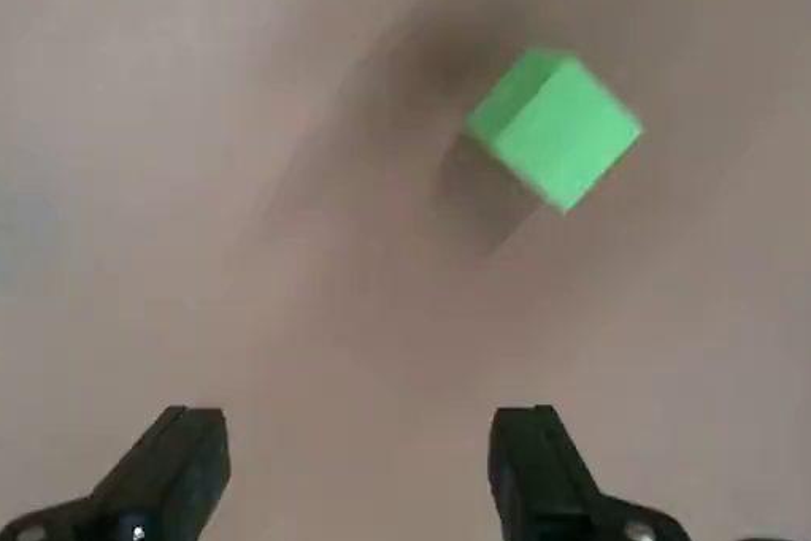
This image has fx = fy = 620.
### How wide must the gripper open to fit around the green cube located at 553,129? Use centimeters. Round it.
Around 8 centimeters, I'd say.

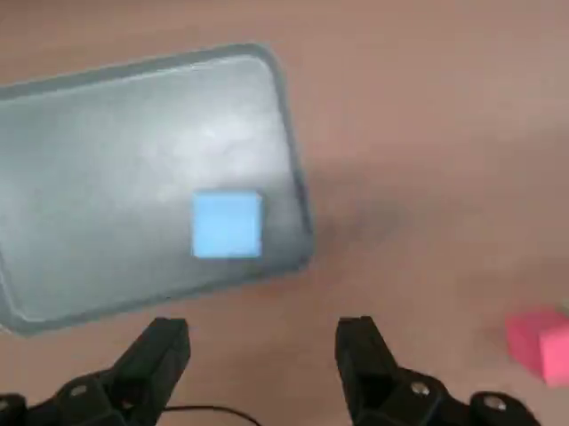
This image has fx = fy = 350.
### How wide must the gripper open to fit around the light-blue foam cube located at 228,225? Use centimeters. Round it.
Around 6 centimeters, I'd say.

